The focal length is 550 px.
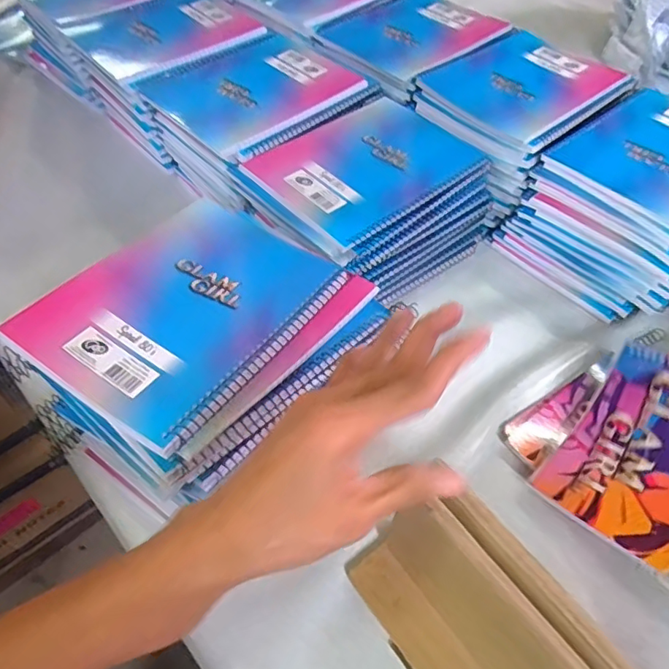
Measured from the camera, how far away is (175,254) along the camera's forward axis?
42.4 cm

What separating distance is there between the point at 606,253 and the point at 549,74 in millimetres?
241

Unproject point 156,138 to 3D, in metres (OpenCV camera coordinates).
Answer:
(-0.212, -0.234, 0.660)

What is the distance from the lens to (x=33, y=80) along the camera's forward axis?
0.812 m

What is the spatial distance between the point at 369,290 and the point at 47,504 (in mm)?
861

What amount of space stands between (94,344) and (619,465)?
38.5 centimetres

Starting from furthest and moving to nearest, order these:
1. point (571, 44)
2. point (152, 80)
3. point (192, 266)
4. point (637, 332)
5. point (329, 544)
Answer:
point (571, 44)
point (152, 80)
point (637, 332)
point (192, 266)
point (329, 544)

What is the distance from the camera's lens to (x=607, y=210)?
52.4cm

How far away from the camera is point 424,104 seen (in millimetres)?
608

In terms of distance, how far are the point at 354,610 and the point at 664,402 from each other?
0.273 m

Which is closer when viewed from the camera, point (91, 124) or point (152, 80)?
point (152, 80)

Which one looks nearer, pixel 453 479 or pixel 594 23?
pixel 453 479

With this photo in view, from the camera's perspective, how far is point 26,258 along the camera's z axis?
59.1cm

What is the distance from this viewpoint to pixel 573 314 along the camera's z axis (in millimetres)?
564

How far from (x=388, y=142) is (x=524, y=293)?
0.697 feet

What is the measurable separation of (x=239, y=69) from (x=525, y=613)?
58.4cm

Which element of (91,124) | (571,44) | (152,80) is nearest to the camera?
(152,80)

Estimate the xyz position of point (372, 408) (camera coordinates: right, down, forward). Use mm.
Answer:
(17, 33, 243)

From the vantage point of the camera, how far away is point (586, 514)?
406 mm

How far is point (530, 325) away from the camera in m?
0.552

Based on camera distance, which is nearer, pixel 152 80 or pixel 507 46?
pixel 152 80

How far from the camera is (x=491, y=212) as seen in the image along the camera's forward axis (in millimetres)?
612

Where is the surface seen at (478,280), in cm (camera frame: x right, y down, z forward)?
(15.5, -5.8, 59.3)
